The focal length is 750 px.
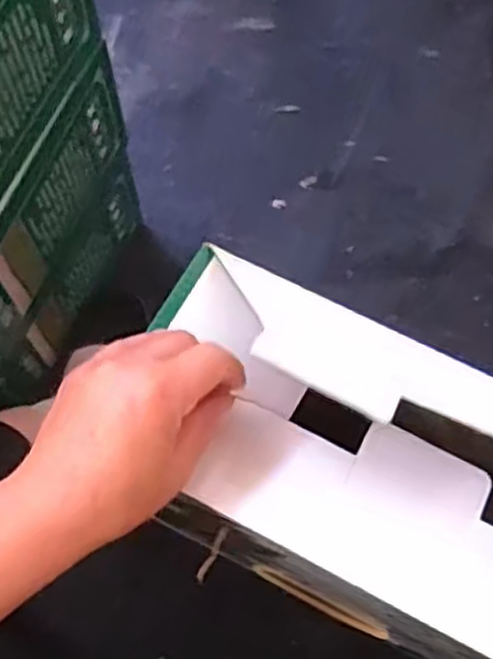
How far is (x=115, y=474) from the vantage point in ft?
1.080

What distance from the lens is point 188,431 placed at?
355 millimetres

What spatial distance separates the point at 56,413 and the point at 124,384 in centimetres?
4.1

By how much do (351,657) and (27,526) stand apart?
461mm

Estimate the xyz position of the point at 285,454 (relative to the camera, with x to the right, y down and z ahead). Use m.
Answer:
(0.021, 0.070, 0.413)

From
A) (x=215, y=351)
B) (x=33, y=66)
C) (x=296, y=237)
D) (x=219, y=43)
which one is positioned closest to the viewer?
(x=215, y=351)

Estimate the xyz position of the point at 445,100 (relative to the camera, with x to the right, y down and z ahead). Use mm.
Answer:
(216, -245, 880)

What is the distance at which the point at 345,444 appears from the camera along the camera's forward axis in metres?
0.422

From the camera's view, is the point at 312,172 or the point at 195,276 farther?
the point at 312,172

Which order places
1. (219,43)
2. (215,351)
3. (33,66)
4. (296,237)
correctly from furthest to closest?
(219,43), (296,237), (33,66), (215,351)

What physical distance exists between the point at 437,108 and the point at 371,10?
155mm

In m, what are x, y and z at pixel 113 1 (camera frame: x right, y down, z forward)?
(-0.157, -0.376, 0.934)

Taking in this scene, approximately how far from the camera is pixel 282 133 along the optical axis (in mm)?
906

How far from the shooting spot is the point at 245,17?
0.954 meters

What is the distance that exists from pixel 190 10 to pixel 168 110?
5.30 inches

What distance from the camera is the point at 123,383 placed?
1.108ft

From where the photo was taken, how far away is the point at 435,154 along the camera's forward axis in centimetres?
85.7

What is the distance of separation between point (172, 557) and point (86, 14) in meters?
0.462

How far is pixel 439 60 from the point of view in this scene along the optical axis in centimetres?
89.9

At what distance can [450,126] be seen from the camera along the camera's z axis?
2.841 ft

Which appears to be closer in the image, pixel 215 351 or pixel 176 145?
pixel 215 351

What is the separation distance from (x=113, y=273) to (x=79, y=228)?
142 mm

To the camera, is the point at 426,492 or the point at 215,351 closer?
the point at 215,351
